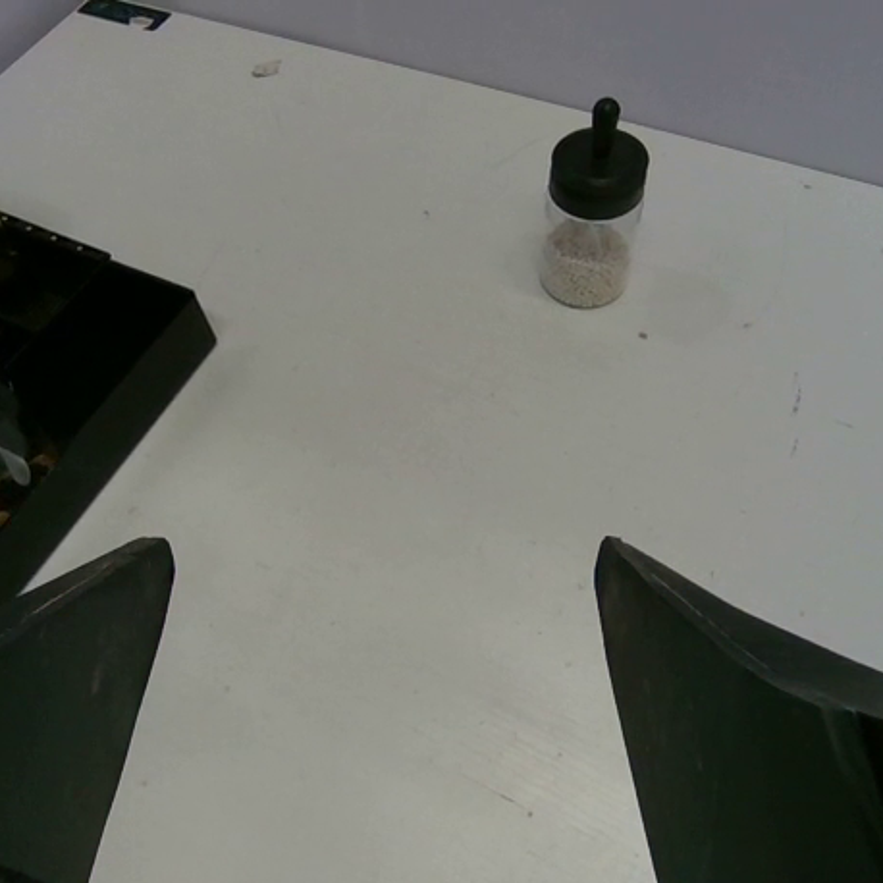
Q: gripper pushed 66 cm where it points... still short of the black cap at pixel column 598, row 164?
A: no
Q: Does the black cap at pixel column 598, row 164 appear on the left or right relative to the tool tip?
A: right
